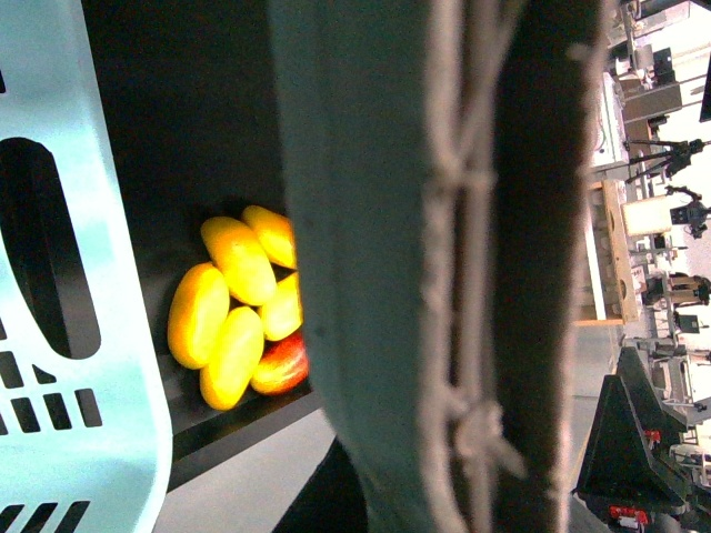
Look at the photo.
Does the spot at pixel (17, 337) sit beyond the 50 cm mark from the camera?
no

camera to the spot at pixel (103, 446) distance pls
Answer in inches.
approx. 8.4 in

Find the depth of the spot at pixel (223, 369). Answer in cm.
approx. 42.6 cm

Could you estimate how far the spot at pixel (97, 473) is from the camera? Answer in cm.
approx. 21.0 cm

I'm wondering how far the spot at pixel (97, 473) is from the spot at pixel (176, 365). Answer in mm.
approx. 217 mm

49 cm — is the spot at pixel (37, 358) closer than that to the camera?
yes

